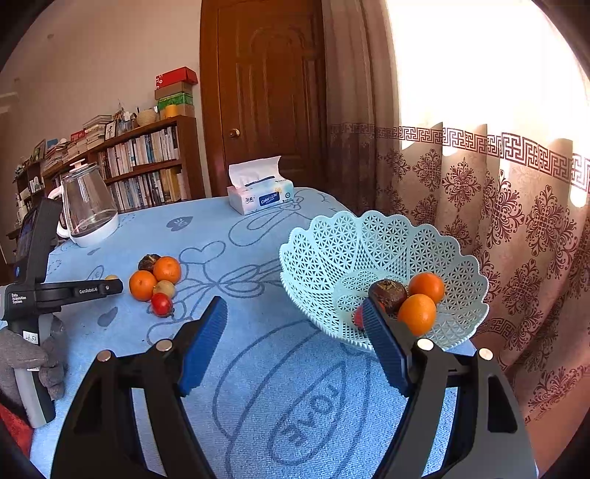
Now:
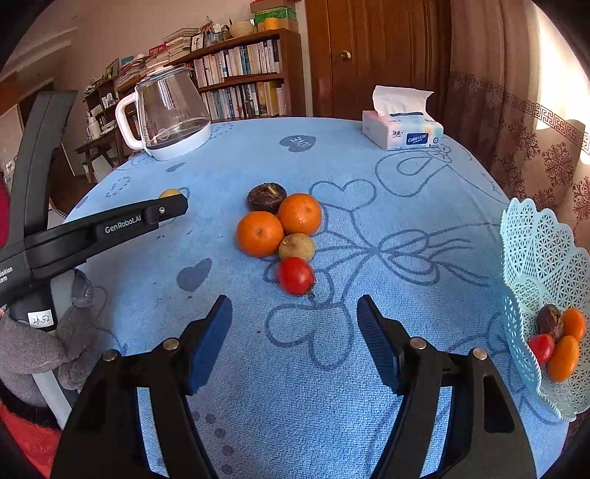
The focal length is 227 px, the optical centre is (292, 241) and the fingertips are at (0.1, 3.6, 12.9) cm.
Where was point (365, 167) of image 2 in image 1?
[222, 231]
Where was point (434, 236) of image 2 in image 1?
[264, 265]
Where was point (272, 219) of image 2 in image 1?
[148, 274]
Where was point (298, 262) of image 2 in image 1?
[161, 295]
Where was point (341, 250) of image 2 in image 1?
[193, 288]
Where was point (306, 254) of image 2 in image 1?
[167, 292]
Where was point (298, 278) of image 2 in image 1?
[161, 304]
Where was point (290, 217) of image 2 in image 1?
[158, 272]
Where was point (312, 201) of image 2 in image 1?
[172, 260]
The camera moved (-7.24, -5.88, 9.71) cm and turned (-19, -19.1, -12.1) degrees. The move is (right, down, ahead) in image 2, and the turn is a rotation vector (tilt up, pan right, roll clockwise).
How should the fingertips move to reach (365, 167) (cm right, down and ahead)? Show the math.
In image 1: (222, 231)
Lens distortion: too large to triangulate
Estimated depth: about 28.3 cm
Right of the camera: about 9.8 cm
Down from the camera: about -10.0 cm
Offset = (right, down, depth) - fingertips = (9.8, -10.0, 28.3) - (0.1, 3.6, 12.9) = (9.7, -13.6, 15.4) cm
Would closing now pinch that exact spot? no
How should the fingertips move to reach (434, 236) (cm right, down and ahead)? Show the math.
In image 1: (264, 265)
Lens distortion: too large to triangulate
Estimated depth: about 19.1 cm
Right of the camera: about 13.9 cm
Down from the camera: about -0.5 cm
Offset = (right, down, depth) - fingertips = (13.9, -0.5, 19.1) - (0.1, 3.6, 12.9) = (13.8, -4.1, 6.2) cm
Would closing now pinch that exact spot? no
